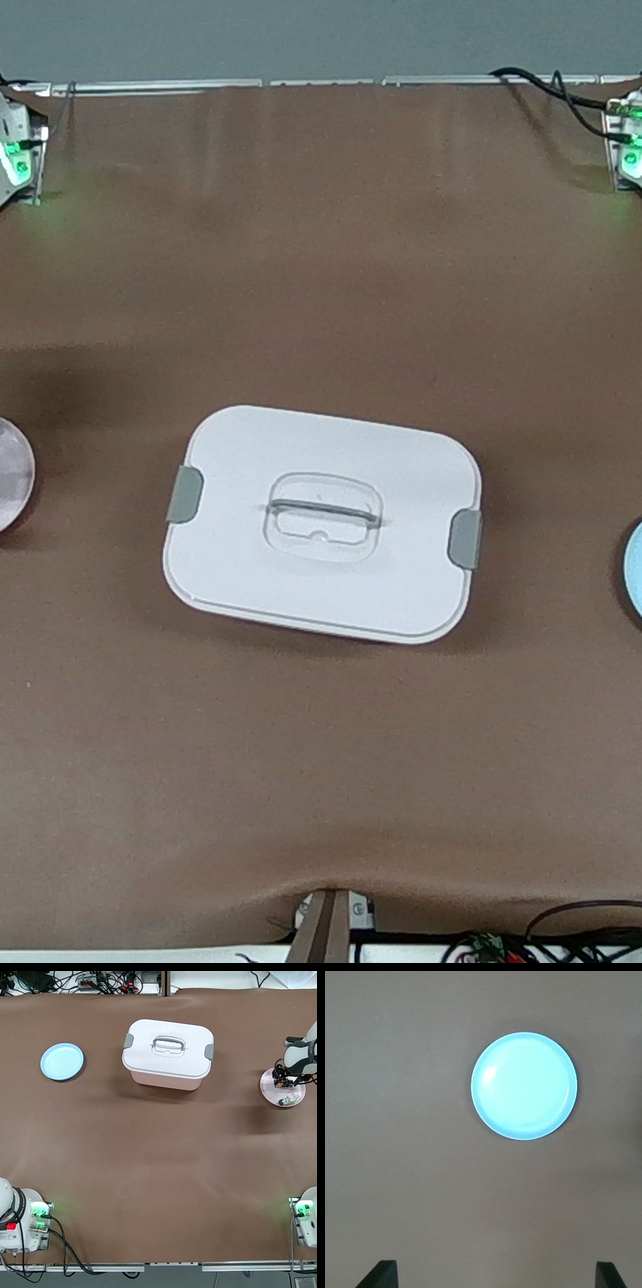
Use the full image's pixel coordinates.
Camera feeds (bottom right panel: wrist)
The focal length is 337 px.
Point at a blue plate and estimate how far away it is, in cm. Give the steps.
Pixel: (523, 1085)
Edge pixels: (524, 1031), (524, 1140)
Size in pixels = 1140 - 1031 = 109 px
Actual size ≈ 18.7 cm
Depth = focal length * actual size / size in pixels = 337 * 18.7 / 109 = 57.8 cm
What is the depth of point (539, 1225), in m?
0.652
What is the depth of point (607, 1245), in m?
0.653
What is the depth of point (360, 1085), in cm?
61.7
